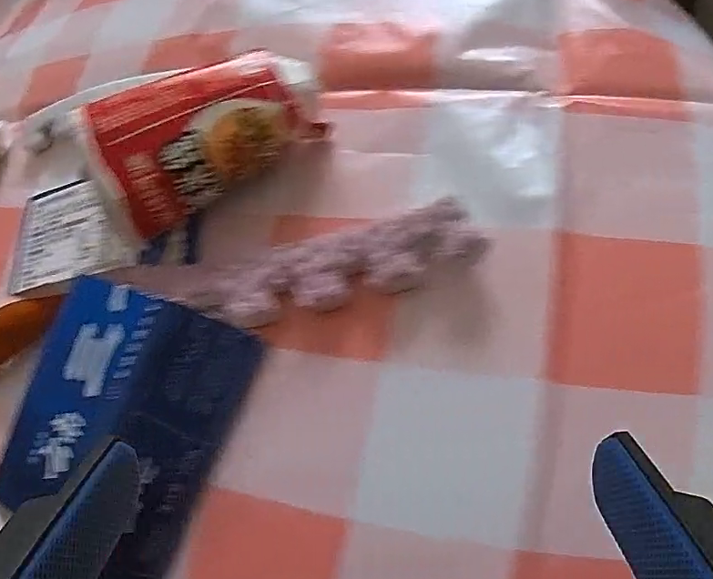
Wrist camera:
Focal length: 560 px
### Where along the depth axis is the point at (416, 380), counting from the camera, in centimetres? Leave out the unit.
19.4

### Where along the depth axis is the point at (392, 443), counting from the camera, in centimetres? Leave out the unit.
18.8

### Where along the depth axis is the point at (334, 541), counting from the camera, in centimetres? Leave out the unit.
18.1

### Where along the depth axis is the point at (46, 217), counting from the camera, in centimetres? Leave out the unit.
25.5

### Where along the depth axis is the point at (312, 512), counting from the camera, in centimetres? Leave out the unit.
18.7

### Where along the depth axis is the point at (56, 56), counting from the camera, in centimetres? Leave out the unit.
33.5

